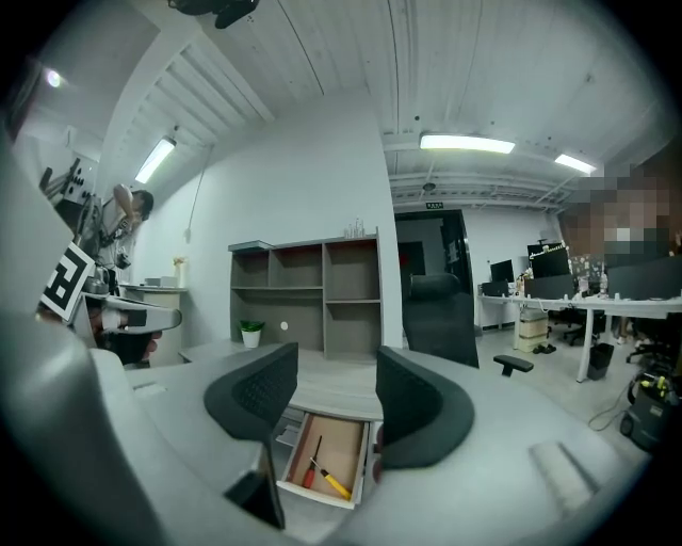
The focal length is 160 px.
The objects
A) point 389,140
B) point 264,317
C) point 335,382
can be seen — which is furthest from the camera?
point 389,140

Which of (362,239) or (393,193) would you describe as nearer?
(362,239)

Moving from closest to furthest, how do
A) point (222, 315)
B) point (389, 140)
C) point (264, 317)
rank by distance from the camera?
point (264, 317) < point (222, 315) < point (389, 140)

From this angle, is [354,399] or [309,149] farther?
[309,149]

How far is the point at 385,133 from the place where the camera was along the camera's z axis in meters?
1.622

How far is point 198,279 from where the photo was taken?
1.174m

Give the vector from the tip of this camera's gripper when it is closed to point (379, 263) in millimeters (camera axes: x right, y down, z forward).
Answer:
(185, -63, 583)

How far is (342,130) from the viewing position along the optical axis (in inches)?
38.45

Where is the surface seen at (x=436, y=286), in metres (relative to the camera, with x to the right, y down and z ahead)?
(0.662, 0.136, 0.997)

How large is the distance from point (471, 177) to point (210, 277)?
3724 millimetres

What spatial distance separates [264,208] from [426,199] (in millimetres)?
2993

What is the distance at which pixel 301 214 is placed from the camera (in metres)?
0.961

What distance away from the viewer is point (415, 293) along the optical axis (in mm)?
1011

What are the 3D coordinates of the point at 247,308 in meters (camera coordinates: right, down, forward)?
(-0.606, 0.283, 0.976)

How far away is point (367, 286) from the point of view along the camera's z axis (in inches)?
31.84

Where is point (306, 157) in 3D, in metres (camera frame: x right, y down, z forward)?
(-0.231, -0.777, 1.015)

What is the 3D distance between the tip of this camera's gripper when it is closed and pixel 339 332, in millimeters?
760

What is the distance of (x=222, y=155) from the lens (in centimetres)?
136.1

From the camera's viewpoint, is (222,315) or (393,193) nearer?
(222,315)

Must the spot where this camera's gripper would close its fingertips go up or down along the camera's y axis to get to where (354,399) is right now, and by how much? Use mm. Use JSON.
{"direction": "down", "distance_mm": 331}

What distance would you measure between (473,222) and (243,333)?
4.318 meters

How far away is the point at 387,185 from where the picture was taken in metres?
0.848

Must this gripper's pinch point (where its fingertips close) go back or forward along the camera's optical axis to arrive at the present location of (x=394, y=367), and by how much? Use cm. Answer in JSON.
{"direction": "back", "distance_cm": 3.3}

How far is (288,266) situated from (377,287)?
0.528 metres

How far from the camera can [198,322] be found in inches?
44.22

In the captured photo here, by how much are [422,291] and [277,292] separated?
93.1cm

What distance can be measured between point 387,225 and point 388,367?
819mm
